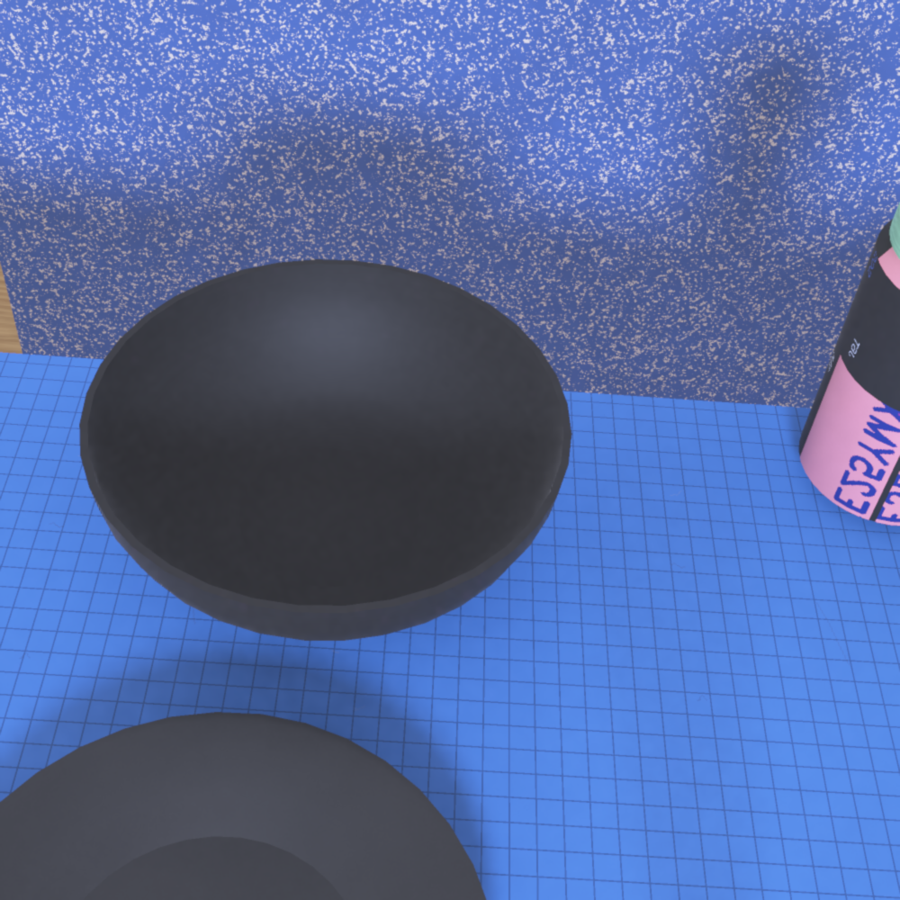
In camera coordinates, the bowl at column 325, row 447 has a depth of 554 mm.
In camera coordinates, the spot at pixel column 309, row 596 has a depth of 499 mm.
In camera coordinates, the spot at pixel column 340, row 427 has a depth of 560 mm.
In camera coordinates, the spot at pixel column 629, row 552 has a depth of 531 mm.
In camera coordinates, the spot at pixel column 756, row 246 has a depth of 957 mm.
In camera coordinates, the spot at pixel column 159, row 444 has a depth of 523 mm.
